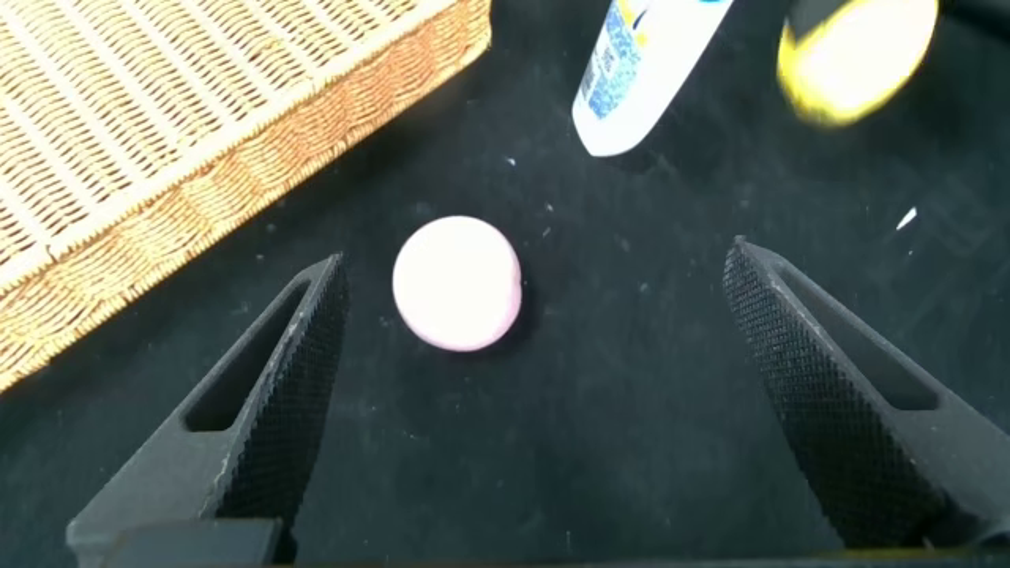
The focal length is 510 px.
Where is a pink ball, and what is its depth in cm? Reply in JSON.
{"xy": [458, 280], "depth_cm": 25.2}
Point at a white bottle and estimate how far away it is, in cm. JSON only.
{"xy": [639, 71], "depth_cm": 24.6}
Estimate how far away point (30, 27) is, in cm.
23.9
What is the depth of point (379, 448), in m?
0.260
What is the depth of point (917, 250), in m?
0.326
